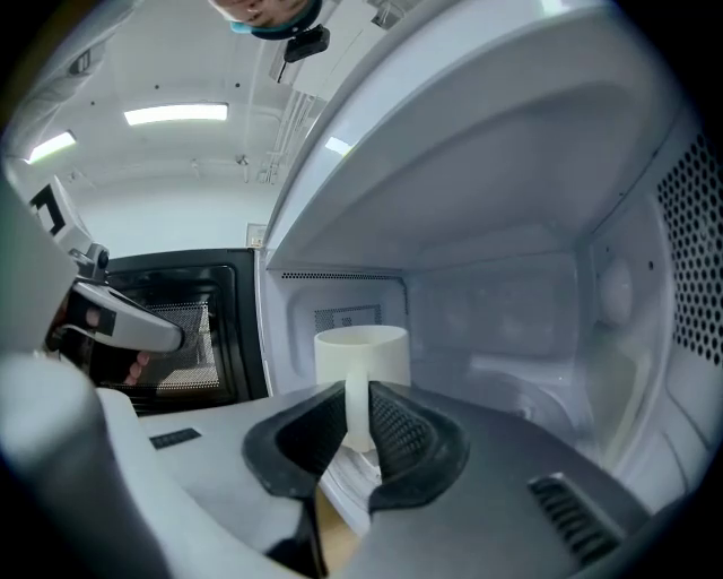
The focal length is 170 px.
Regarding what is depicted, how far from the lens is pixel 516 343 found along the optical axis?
7.75 inches

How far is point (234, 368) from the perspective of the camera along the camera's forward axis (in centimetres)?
17.0

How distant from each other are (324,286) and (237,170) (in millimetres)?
3054

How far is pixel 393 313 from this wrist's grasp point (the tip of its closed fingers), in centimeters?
23.5

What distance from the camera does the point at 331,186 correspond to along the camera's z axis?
55mm

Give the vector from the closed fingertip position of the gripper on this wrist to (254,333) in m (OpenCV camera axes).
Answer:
(-0.120, -0.008, 0.076)

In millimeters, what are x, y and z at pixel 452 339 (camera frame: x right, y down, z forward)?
(167, 81, 284)

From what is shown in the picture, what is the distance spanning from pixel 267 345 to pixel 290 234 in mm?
149

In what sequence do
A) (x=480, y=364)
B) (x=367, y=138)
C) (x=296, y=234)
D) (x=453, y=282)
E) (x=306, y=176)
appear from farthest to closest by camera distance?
(x=453, y=282) > (x=480, y=364) > (x=296, y=234) > (x=306, y=176) > (x=367, y=138)

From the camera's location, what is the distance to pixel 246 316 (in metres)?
0.179

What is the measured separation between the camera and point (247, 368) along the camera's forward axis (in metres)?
0.176

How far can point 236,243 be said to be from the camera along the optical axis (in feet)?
6.787

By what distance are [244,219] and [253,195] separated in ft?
1.446

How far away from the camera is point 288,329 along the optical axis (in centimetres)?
19.8

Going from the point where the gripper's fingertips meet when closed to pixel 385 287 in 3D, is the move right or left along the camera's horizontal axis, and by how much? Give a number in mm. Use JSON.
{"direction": "right", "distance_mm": 53}

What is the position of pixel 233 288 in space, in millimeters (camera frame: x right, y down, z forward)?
(-149, -7, 172)

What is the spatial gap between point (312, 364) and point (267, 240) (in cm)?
17.0

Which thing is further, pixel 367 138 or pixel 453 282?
pixel 453 282

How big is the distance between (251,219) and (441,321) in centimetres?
283.6

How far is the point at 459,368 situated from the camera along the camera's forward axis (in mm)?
244

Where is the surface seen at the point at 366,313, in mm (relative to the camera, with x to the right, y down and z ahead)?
(10, 33, 304)

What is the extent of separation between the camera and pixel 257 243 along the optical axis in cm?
223.1

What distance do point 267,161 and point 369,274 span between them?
2.777 m

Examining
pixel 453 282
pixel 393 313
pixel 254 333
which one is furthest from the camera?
pixel 393 313

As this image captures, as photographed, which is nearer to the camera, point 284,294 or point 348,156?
point 348,156

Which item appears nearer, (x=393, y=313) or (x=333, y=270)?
(x=333, y=270)

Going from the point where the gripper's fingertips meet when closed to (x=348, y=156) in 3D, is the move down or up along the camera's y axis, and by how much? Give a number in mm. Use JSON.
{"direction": "up", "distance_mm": 94}
